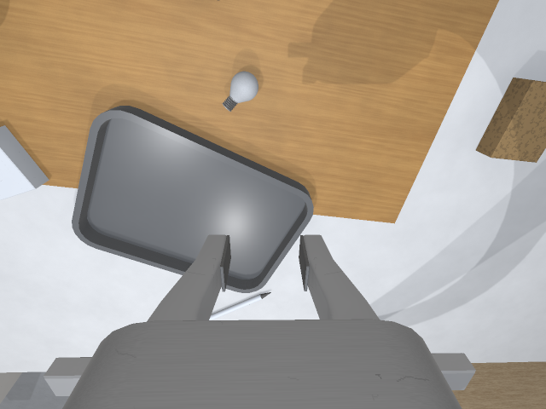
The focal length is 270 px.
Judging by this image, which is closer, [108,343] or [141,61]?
[108,343]

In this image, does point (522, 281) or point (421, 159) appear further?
point (522, 281)

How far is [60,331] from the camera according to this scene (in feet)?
1.522

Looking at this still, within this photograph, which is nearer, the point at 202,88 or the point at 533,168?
the point at 202,88

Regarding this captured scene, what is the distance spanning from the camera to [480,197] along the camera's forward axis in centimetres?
37.4

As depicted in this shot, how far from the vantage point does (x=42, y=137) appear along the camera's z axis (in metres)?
0.299

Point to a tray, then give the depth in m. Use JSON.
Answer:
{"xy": [183, 199], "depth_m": 0.345}

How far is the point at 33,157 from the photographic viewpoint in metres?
0.310

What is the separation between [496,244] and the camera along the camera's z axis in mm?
420

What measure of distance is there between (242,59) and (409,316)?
501 mm

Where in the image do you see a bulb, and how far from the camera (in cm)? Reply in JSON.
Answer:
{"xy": [241, 89], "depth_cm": 26.1}

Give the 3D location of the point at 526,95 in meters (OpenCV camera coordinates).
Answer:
(0.259, -0.112, 0.280)

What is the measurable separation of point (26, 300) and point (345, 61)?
1.839ft

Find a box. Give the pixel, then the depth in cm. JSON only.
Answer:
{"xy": [17, 168], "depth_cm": 29.0}

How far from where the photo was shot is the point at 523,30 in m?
0.274

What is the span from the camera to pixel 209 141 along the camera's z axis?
0.312m

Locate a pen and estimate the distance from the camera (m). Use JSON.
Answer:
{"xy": [238, 306], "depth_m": 0.446}

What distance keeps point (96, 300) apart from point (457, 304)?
611 millimetres

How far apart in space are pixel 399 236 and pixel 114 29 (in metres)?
0.419

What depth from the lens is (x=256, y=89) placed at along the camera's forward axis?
268 millimetres

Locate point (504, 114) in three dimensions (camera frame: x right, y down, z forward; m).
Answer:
(0.255, -0.099, 0.302)
